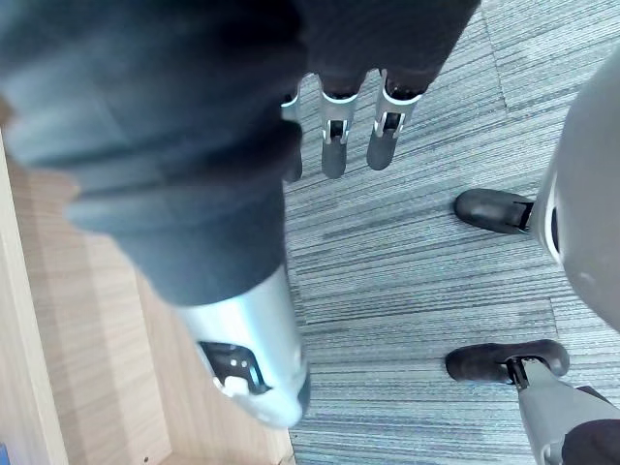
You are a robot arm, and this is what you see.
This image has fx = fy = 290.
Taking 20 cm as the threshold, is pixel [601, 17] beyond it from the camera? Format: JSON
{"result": true}

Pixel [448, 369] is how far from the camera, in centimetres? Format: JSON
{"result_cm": 56.6}

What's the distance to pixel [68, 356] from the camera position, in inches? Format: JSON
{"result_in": 26.0}

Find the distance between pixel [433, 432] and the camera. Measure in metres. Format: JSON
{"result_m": 0.592}

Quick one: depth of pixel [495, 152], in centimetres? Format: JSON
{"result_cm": 51.3}

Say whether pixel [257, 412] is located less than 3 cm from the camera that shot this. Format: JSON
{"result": false}

